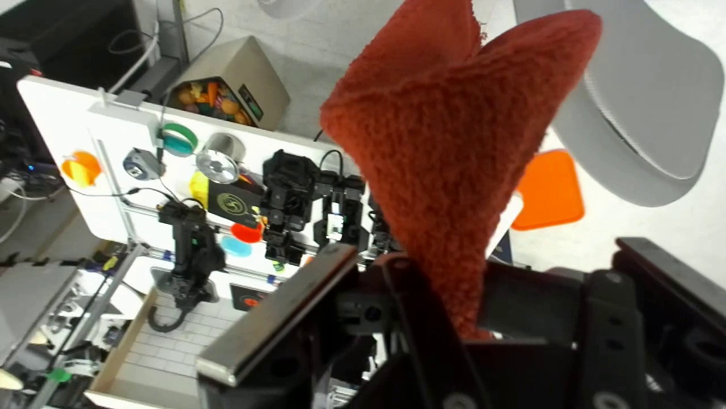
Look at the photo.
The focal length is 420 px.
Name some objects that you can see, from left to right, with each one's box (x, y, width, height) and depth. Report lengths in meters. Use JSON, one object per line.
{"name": "orange plastic lid", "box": [61, 151, 40, 37], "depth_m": 1.028}
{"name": "beige storage box", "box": [85, 290, 159, 119], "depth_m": 1.334}
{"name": "green tape roll", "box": [162, 123, 36, 34], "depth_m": 0.936}
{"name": "beige storage box", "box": [170, 36, 120, 95], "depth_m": 1.304}
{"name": "black box", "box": [208, 178, 56, 50], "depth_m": 1.014}
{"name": "light blue plate", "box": [220, 236, 32, 21], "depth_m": 1.215}
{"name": "orange plastic lid", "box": [230, 223, 34, 21], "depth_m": 1.117}
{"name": "black box", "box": [230, 283, 38, 29], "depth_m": 1.481}
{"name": "orange plastic lid", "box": [512, 151, 73, 80], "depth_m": 1.571}
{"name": "gray chair", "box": [514, 0, 210, 207], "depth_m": 0.424}

